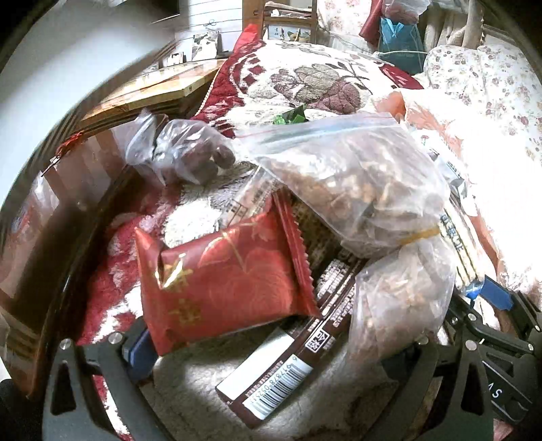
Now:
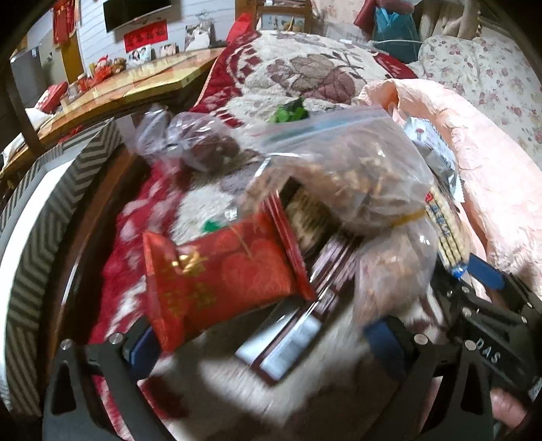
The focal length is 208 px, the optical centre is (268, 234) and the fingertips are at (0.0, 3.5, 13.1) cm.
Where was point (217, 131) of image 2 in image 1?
[210, 139]
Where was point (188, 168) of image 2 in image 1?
[179, 180]
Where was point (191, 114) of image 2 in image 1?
[184, 120]
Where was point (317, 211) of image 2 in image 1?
[315, 231]
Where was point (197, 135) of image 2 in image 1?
[188, 142]
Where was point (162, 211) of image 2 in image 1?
[149, 226]
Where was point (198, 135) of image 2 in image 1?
[189, 143]
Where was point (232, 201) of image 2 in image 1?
[222, 218]
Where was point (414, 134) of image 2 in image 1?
[420, 141]
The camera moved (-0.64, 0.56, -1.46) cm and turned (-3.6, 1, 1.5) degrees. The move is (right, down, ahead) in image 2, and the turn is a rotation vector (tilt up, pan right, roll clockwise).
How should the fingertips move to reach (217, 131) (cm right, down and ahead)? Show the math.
Same point in image 1: (210, 139)
Lens distortion: large, but it mostly cancels out here
Corrected for the turn = (210, 139) rotated by (3.6, -1, -1.5) degrees = (201, 124)
Parallax in x = 201 - 217 = -16 px
Pixels from centre = 201 - 268 = -67 px
Depth = (focal length · move right - pixels from centre · move ahead) / parallax = (208 · (-0.64) - (-67) · (-1.46)) / (-16) = (-133.12 - 97.82) / (-16) = -230.94 / (-16) = 14.4 cm
Right of the camera ≈ -4.0 cm
Down from the camera ≈ -7.9 cm
From the fingertips = (right, down, depth) - fingertips = (-4.0, -7.9, 14.4) - (0.0, 3.5, 13.1) = (-4.0, -11.4, 1.3) cm
Would closing now pinch that exact spot? no
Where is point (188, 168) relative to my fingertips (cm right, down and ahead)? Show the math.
Same point in image 1: (179, 180)
Lens distortion: small
Corrected for the turn = (179, 180) rotated by (3.6, -1, -1.5) degrees = (171, 168)
Parallax in x = 171 - 188 = -17 px
Pixels from centre = 171 - 268 = -97 px
Depth = (focal length · move right - pixels from centre · move ahead) / parallax = (208 · (-0.64) - (-97) · (-1.46)) / (-17) = (-133.12 - 141.62) / (-17) = -274.74 / (-17) = 16.2 cm
Right of the camera ≈ -6.8 cm
Down from the camera ≈ -5.6 cm
From the fingertips = (right, down, depth) - fingertips = (-6.8, -5.6, 16.2) - (0.0, 3.5, 13.1) = (-6.8, -9.1, 3.1) cm
Would closing now pinch that exact spot? no
